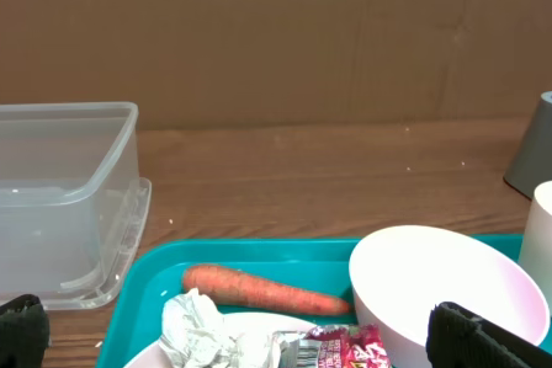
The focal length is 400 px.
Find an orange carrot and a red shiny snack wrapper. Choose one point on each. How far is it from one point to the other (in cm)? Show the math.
Orange carrot: pixel (233, 287), depth ≈ 29.6 cm
Red shiny snack wrapper: pixel (334, 364), depth ≈ 21.0 cm
Gap across the image ≈ 5.7 cm
Depth gap = 29.6 − 21.0 = 8.6 cm
Total distance = √(gap across the image² + depth gap²) = √(5.7² + 8.6²) = 10.3 cm
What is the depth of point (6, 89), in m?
0.577
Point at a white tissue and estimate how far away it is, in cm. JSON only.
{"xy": [217, 357], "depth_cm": 22.5}
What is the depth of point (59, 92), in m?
0.584
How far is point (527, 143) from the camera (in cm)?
43.1
